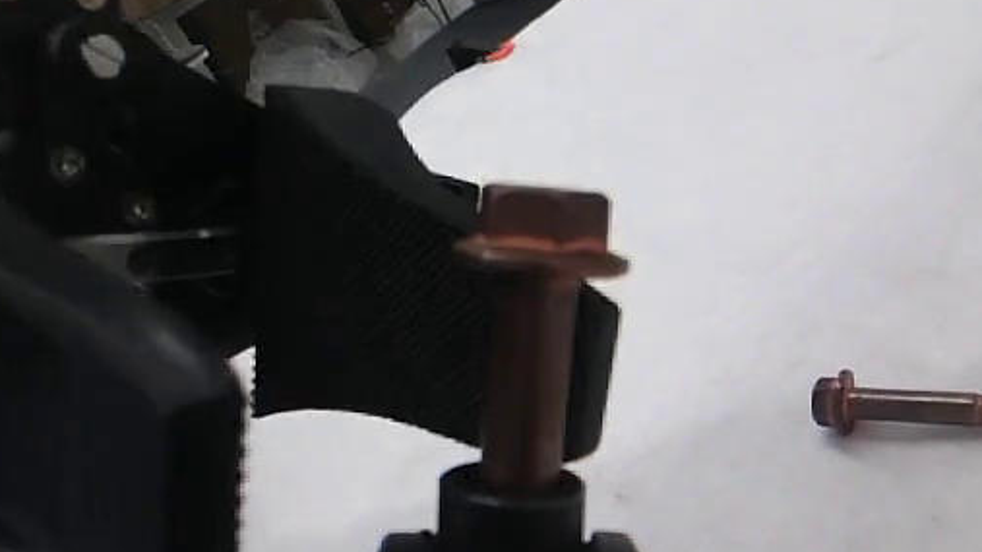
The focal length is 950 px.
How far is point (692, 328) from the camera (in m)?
0.359
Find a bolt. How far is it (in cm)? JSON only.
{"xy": [543, 239], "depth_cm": 10.1}
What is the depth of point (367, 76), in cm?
248.7
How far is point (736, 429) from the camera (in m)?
0.311
